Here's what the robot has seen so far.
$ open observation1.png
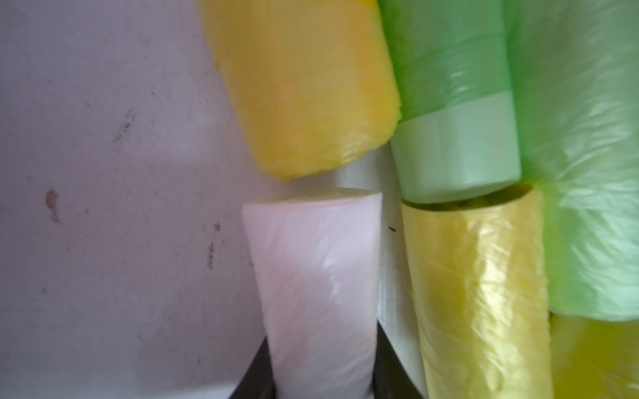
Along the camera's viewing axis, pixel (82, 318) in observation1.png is 0.083 m out.
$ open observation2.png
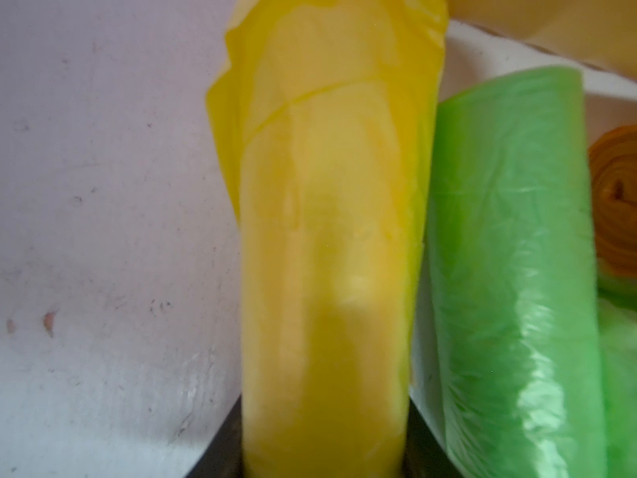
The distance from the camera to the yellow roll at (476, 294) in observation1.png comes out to 0.072 m.
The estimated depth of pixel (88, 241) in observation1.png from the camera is 0.082 m.
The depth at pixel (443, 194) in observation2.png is 0.077 m.
